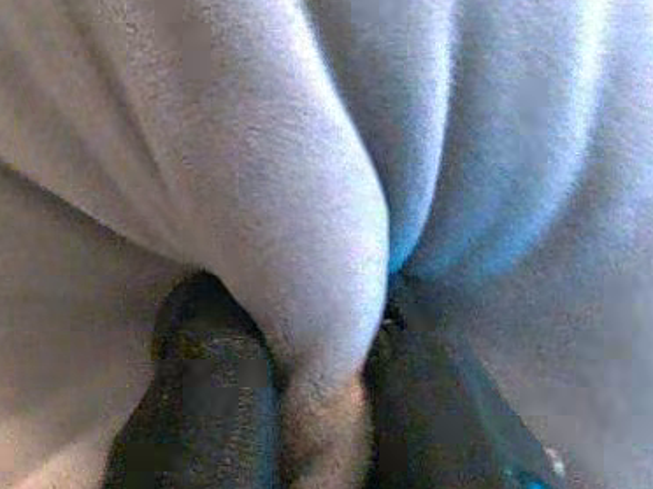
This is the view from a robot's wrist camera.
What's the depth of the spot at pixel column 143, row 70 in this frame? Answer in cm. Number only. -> 6.9
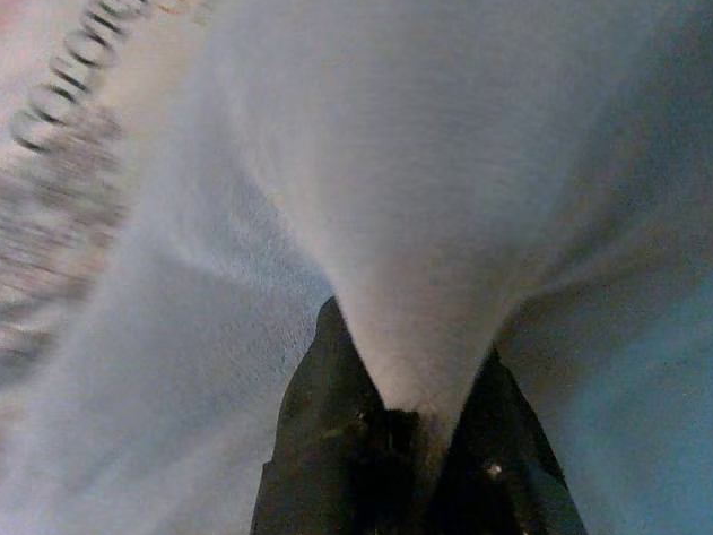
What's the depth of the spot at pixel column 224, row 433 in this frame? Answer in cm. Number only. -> 9.7
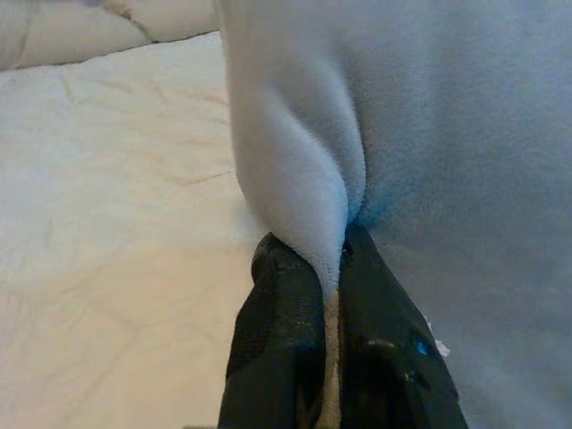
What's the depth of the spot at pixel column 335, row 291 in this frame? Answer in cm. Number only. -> 7.2
